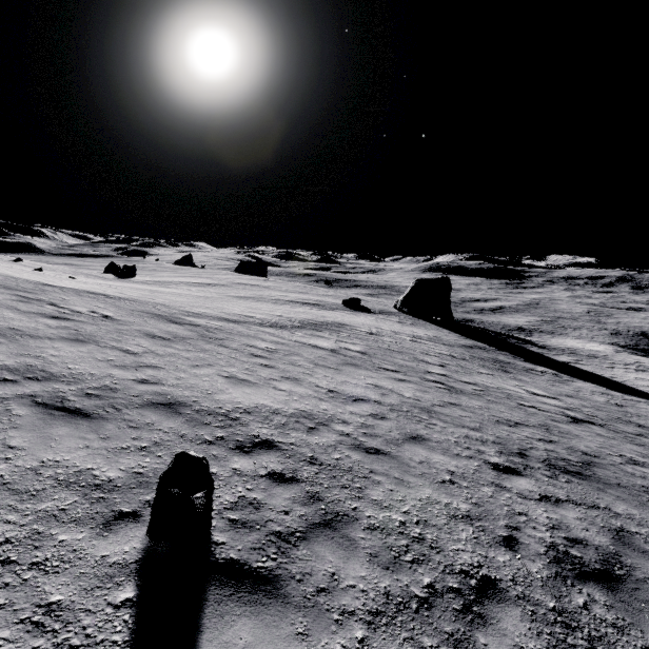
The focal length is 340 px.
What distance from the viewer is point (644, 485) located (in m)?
9.19

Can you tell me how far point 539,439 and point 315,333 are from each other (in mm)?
12062

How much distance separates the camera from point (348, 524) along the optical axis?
17.0 feet

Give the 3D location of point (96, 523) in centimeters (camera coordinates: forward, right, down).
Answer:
(406, -272, 237)

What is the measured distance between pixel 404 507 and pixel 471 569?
1.27 metres

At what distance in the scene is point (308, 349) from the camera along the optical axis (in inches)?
590

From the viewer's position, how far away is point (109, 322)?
1158 centimetres

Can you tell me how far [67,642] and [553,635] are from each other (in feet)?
17.5

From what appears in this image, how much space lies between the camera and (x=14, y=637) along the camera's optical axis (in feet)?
9.30

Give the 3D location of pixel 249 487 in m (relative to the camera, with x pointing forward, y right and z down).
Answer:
(5.42, -1.20, 2.60)

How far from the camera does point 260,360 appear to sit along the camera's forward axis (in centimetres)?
1178

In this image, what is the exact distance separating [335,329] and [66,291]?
14.8 metres

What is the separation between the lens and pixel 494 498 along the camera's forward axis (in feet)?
22.3

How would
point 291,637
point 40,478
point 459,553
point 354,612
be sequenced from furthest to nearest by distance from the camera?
point 459,553, point 40,478, point 354,612, point 291,637

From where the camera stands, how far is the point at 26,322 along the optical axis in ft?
31.0

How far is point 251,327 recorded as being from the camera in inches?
690

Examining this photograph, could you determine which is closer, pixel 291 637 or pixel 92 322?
pixel 291 637

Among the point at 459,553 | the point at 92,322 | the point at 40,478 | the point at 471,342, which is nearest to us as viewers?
the point at 40,478

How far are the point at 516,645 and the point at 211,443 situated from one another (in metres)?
5.16

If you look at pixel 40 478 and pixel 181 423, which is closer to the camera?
pixel 40 478

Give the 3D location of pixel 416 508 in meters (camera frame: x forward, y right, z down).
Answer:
(5.91, 1.61, 3.21)

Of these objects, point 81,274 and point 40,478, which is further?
point 81,274

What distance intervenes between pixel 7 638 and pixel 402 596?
3.93 meters
